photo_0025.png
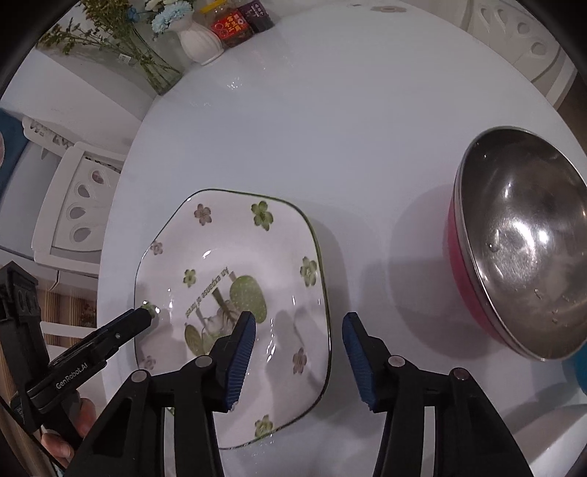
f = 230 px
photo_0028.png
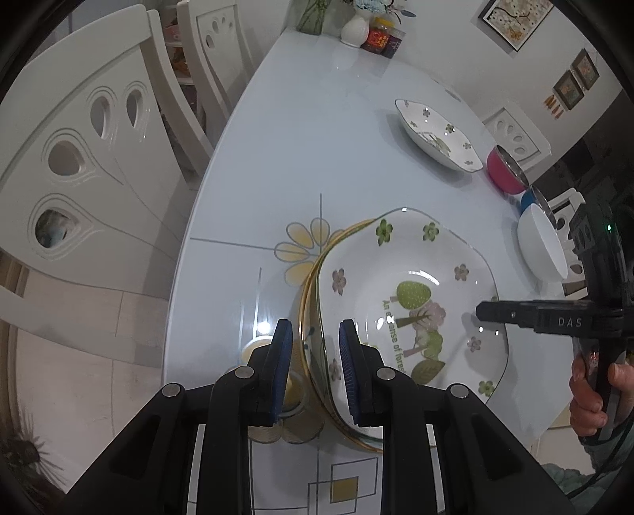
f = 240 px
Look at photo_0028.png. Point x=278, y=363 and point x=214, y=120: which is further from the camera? point x=214, y=120
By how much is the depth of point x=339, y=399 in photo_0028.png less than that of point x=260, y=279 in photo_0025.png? 3.4 cm
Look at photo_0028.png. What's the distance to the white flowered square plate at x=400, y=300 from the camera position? around 18.9 cm
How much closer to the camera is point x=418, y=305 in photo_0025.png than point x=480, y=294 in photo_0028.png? 6.3 cm
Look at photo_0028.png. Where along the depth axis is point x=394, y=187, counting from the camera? around 27.8 cm
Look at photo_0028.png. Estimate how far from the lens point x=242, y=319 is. around 16.9 cm
